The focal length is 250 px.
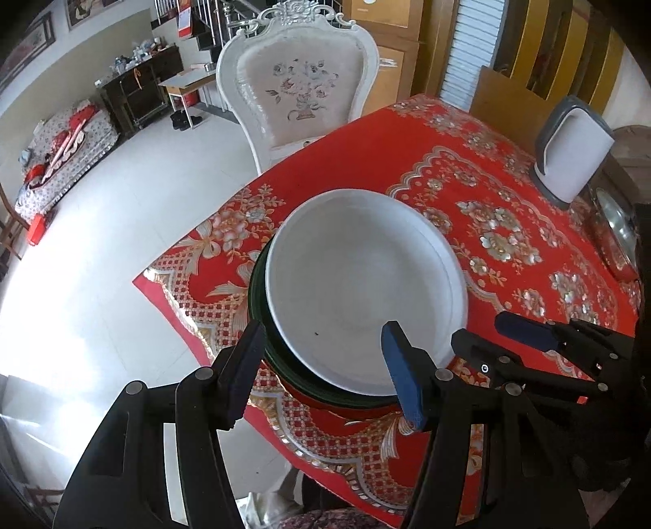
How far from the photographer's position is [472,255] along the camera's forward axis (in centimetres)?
29.5

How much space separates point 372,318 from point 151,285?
290 millimetres

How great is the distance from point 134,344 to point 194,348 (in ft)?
3.462

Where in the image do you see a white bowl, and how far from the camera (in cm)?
(366, 289), 20.7 cm

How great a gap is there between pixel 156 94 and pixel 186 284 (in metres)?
3.029

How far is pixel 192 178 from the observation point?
147.8 cm

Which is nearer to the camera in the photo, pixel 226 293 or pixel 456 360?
pixel 456 360

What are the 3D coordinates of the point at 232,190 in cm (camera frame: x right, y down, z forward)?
(-54.9, -46.3, 140.7)

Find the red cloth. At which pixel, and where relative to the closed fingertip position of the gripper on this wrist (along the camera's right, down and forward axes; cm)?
(501, 212), offset (30.0, -12.6, 20.7)

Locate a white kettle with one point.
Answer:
(570, 159)

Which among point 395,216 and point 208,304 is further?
point 208,304

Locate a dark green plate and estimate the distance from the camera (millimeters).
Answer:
(293, 370), 155 millimeters

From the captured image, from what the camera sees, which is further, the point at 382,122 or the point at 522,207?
the point at 382,122

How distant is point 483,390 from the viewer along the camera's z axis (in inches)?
2.66

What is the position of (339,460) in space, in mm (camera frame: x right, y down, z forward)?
(16, 182, 184)

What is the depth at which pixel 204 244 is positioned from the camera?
302 millimetres

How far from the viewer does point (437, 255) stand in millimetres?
191

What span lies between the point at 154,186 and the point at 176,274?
1679 mm

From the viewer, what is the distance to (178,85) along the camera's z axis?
144.3 cm

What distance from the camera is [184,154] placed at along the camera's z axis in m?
1.637

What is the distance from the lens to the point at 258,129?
660mm
